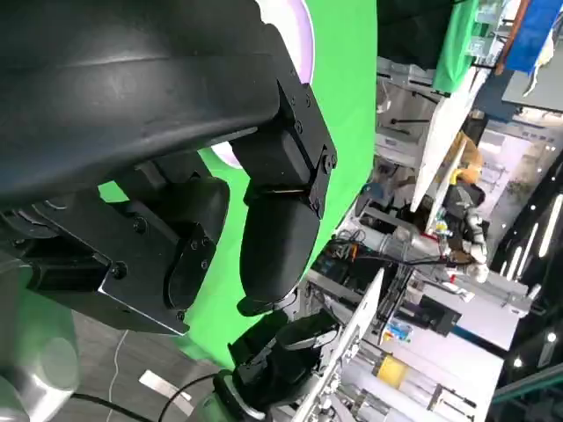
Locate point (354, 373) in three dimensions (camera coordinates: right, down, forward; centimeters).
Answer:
(51.6, 121.7, 259.6)

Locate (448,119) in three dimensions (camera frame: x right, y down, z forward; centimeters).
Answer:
(61.6, -35.7, 131.3)

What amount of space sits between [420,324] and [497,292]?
0.740 meters

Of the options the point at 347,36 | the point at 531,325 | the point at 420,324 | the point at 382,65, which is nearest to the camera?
the point at 347,36

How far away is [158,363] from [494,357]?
103.59 inches

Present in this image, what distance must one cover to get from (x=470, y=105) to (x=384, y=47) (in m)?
0.899

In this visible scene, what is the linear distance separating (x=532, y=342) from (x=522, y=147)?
218.4cm

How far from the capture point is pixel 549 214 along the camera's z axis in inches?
147.66

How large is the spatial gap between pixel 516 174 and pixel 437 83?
3810mm

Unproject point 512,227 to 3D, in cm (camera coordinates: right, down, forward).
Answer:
(268.1, 17.8, 407.2)

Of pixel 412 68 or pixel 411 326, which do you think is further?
pixel 411 326

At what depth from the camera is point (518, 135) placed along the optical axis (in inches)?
160.61

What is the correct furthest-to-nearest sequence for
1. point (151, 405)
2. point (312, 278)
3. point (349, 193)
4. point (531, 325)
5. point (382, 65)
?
point (531, 325) > point (312, 278) > point (151, 405) > point (382, 65) > point (349, 193)

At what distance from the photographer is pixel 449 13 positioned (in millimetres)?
861

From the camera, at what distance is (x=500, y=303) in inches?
115.37

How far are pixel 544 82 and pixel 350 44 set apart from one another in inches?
42.88

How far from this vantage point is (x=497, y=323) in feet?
9.511

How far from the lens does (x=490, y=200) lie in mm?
4003

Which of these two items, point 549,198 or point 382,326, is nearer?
point 382,326

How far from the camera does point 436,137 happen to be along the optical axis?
127.1cm

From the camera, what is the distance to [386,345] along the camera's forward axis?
2.953m

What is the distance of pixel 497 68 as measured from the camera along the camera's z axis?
39.18 inches

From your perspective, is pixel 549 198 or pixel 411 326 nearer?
pixel 411 326
